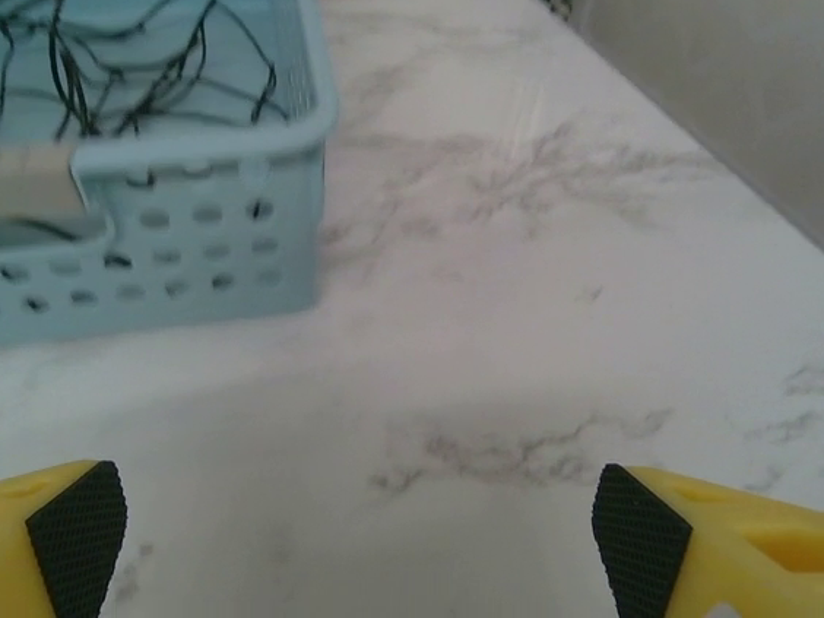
The side of the gripper that the blue basket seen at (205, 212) is on is the left.
The range from the camera to the blue basket is 15.7 cm.
In the gripper's frame, the blue basket's up/down displacement from the approach line is 1.9 cm up.
